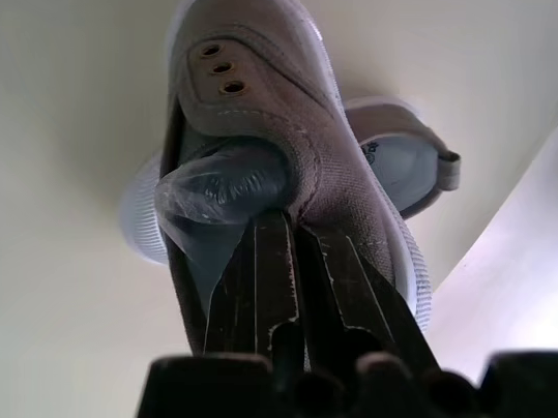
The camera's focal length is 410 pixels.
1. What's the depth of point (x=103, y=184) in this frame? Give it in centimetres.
About 21.2 centimetres.
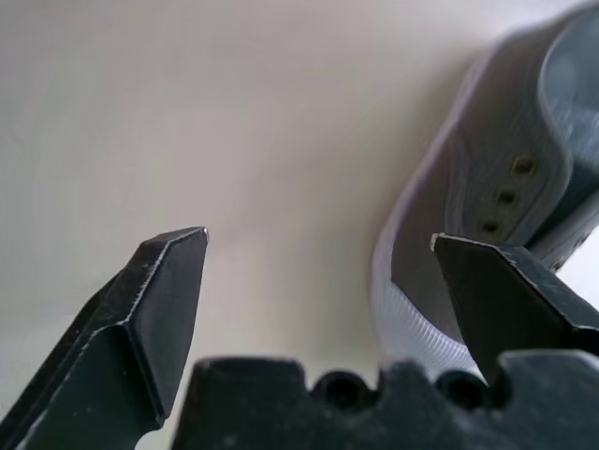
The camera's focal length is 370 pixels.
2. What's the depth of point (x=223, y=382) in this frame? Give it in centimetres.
About 4.9 centimetres.
